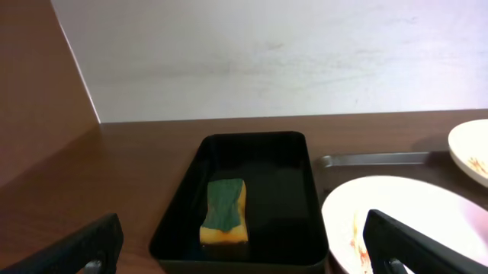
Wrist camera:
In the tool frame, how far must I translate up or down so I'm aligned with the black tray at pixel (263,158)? Down by 0.166 metres
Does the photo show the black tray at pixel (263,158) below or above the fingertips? Above
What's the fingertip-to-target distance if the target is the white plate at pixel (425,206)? 0.319 metres
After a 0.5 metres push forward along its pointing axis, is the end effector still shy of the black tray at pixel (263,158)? No
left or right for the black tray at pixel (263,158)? Right
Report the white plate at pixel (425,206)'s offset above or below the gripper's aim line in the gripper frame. Down by 0.143 metres
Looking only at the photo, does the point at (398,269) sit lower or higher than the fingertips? Lower
